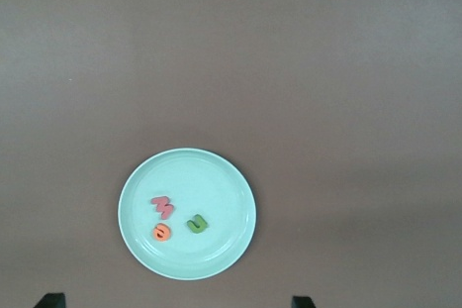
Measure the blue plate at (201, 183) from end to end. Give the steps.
Actual size ≈ 19.8 cm
Edges: (119, 214), (255, 214)
Size in the image = 255 - 119 = 136 px
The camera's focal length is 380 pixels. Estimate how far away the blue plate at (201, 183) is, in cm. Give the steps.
Depth = focal length · actual size / size in the image = 380 · 19.8 / 136 = 55.3 cm
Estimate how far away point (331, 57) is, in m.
0.532
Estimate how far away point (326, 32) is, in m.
0.526
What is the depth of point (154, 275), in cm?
59.7
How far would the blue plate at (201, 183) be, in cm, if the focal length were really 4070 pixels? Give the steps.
Depth = focal length · actual size / size in the image = 4070 · 19.8 / 136 = 592.5 cm
